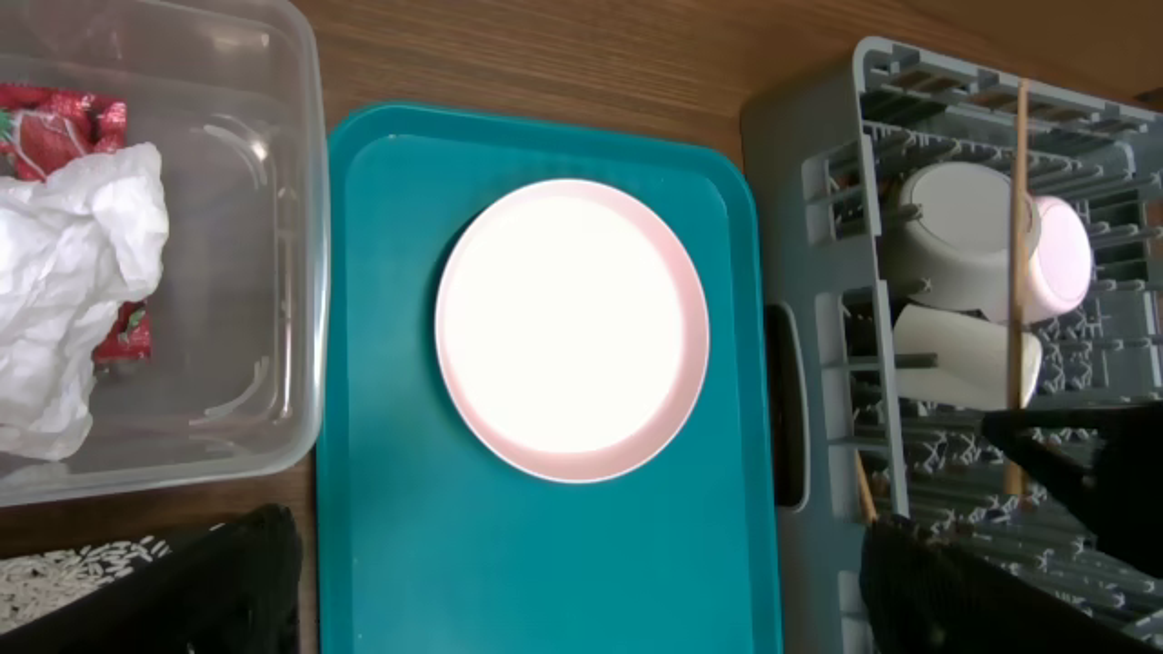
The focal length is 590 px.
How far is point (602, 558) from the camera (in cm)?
37.8
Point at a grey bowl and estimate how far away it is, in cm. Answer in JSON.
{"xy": [964, 226], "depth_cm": 41.7}
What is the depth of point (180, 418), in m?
0.285
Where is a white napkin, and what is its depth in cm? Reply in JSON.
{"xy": [64, 273], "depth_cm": 22.6}
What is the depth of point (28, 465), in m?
0.217
